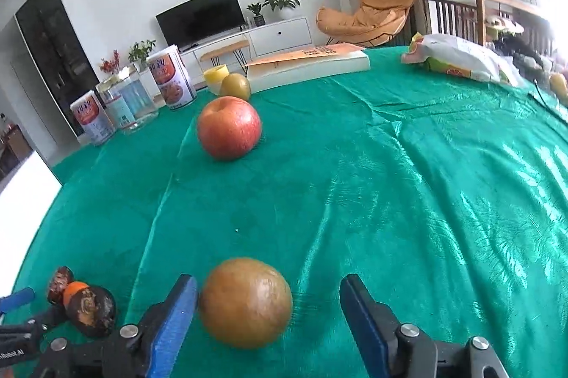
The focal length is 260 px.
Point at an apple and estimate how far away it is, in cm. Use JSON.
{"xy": [229, 125], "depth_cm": 23.5}
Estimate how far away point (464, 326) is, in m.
0.101
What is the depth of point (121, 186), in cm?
30.9
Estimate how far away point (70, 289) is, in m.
0.168
